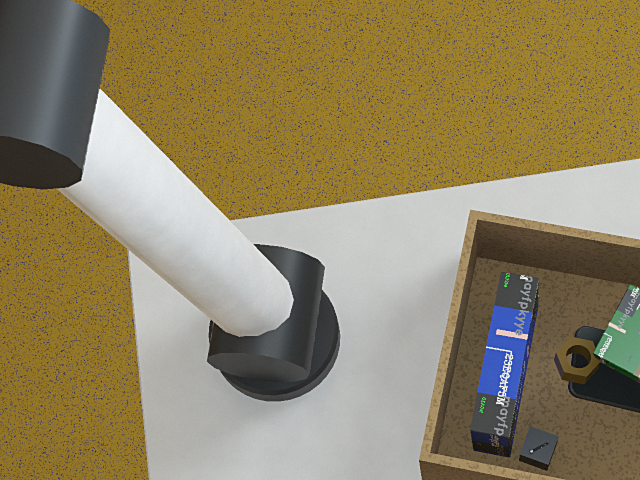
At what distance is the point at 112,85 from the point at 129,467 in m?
0.629

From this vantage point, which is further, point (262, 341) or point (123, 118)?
point (262, 341)

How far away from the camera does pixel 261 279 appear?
157.9 cm

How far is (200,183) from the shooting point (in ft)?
8.735

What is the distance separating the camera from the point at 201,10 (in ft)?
9.069

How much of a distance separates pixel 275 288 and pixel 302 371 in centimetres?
10.6

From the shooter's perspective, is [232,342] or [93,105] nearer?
[93,105]

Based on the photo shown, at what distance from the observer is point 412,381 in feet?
5.784

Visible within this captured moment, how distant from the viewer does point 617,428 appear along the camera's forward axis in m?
1.725

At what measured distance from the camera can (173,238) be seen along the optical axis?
141.7 cm

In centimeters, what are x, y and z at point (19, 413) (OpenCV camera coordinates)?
(-45.6, 26.3, 256.2)

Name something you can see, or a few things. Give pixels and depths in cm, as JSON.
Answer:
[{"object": "nut", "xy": [571, 371], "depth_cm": 164.3}]

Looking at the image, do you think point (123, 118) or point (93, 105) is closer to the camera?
point (93, 105)

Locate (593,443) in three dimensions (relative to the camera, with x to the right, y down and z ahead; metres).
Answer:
(0.279, 0.208, 1.722)

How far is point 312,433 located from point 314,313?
0.144 m

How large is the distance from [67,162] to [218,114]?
1.509m

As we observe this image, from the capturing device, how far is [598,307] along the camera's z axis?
1769 millimetres

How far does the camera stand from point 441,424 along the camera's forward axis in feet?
5.611
